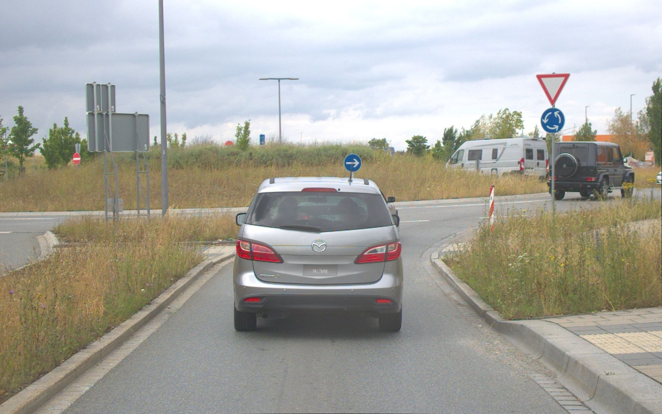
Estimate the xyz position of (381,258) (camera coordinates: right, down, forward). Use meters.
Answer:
(0.51, 0.53, 11.46)

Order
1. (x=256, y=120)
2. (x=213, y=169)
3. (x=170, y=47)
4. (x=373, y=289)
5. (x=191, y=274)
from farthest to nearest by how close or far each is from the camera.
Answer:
(x=256, y=120)
(x=213, y=169)
(x=170, y=47)
(x=191, y=274)
(x=373, y=289)

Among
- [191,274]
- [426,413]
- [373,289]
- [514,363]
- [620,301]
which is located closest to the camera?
[426,413]

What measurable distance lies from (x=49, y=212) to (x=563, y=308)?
89.7ft

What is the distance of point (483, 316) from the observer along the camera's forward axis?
13.9 meters

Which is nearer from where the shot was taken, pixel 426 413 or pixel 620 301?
pixel 426 413

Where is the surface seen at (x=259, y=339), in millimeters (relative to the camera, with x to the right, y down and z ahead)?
(-682, 1330, 11554)

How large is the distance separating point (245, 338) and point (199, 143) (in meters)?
36.0

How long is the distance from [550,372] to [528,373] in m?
0.19

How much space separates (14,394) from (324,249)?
403cm

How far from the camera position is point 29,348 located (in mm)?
9135

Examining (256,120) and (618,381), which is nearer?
(618,381)

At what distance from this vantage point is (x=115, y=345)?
10.5m

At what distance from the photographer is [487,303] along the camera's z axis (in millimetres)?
14121

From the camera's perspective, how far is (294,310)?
11330 mm

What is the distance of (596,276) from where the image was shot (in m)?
12.7

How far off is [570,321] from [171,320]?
441cm

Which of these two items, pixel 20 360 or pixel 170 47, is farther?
pixel 170 47

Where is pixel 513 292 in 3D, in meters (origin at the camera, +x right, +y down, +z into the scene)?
(2.04, 0.98, 13.05)

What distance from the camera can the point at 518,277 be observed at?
48.3 ft

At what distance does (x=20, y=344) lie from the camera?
919cm

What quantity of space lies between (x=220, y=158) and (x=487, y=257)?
29387 mm

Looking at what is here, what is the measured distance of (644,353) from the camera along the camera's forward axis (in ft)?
30.7
